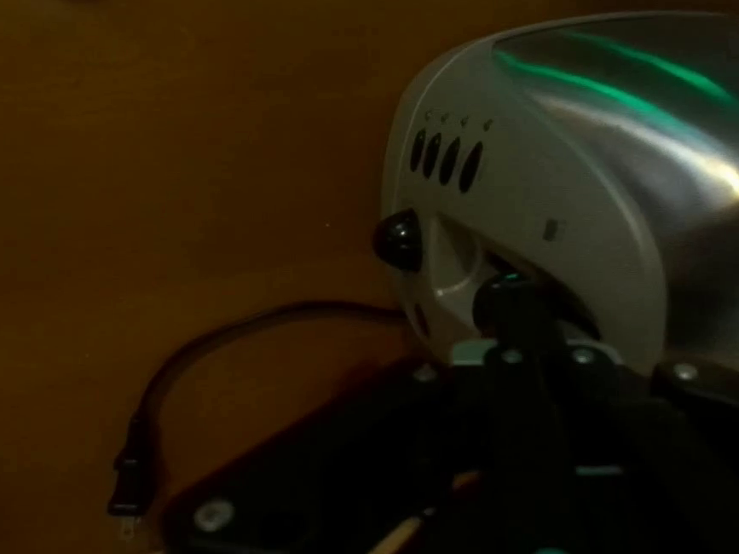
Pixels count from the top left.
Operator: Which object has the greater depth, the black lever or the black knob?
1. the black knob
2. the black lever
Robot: 1
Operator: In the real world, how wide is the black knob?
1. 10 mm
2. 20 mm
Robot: 2
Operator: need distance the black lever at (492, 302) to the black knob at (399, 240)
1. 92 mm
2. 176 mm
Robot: 1
